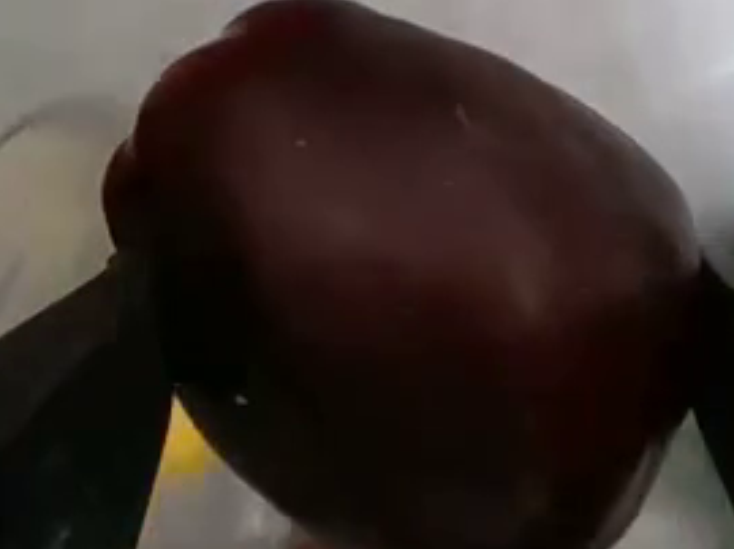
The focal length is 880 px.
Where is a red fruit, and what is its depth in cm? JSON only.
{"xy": [409, 240], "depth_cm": 8.9}
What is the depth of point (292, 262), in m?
0.091
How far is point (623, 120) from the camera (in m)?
0.250
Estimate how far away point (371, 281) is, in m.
0.089
